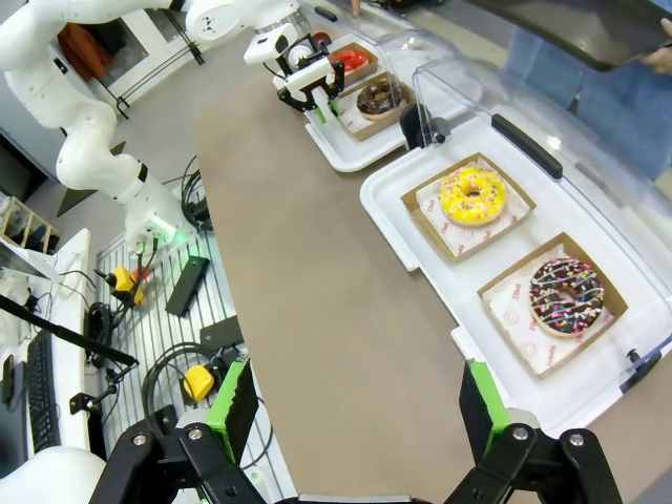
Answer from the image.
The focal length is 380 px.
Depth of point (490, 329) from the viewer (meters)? 0.429 m
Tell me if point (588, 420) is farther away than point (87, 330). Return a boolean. False
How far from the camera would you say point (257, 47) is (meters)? 0.560 m
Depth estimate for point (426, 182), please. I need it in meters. 0.538 m
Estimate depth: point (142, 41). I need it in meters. 3.349 m
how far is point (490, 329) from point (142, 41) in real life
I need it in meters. 4.547 m
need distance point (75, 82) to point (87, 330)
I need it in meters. 3.798 m
